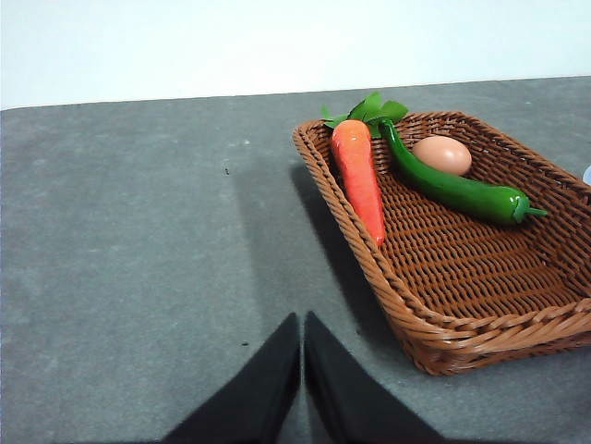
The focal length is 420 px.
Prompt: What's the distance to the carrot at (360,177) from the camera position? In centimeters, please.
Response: Somewhere near 35.9 centimeters.

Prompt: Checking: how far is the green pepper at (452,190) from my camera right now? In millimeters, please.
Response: Maybe 372 millimeters.

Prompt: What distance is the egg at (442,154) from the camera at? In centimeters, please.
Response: Its depth is about 40.7 centimeters.

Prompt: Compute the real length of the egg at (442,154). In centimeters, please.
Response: close to 5.6 centimeters

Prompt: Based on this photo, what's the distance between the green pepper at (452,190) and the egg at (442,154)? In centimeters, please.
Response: Straight line: 5.1 centimeters.

